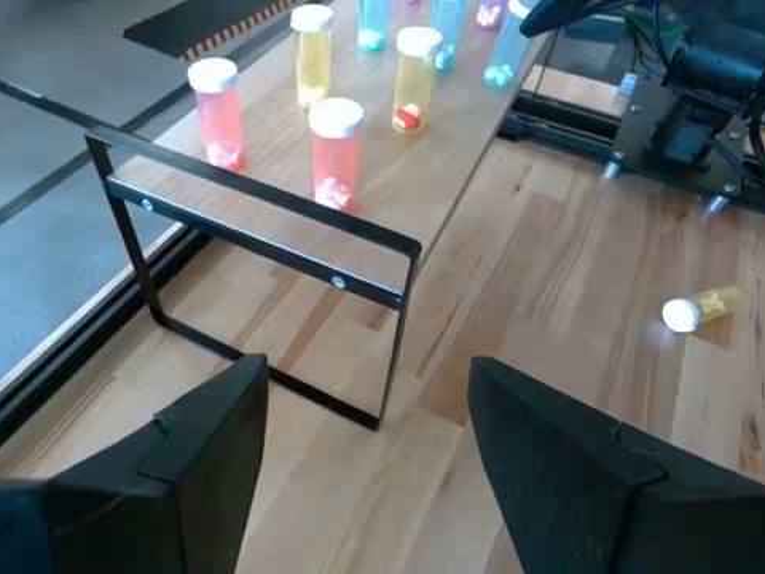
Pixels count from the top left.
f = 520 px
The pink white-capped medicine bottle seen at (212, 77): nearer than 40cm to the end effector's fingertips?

yes

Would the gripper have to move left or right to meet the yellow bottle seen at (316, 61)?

left

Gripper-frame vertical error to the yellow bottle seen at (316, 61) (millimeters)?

83mm up

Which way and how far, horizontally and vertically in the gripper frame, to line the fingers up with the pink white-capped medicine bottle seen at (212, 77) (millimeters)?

75mm to the left, 69mm up

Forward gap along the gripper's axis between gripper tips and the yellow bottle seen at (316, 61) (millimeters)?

~285mm

